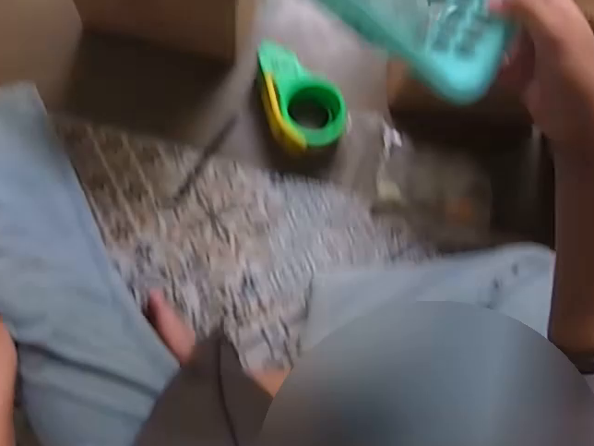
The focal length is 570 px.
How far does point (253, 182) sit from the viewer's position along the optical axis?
28.13 inches

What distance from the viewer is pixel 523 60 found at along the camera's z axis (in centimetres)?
32.6

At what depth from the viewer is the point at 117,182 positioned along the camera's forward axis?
684mm

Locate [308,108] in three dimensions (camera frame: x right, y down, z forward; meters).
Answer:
(0.017, -0.149, 0.738)

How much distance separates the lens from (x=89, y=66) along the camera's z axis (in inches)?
28.11

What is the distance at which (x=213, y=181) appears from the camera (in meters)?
0.70

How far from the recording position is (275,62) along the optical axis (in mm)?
681

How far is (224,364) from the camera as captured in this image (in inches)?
23.79

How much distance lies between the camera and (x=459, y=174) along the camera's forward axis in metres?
0.72

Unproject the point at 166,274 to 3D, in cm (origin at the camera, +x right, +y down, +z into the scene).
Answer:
(-15.5, 6.3, 67.1)

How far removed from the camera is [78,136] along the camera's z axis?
69.0cm

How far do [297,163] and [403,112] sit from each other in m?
0.16

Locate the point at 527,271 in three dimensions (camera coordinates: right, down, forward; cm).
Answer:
(25.1, 5.9, 57.6)
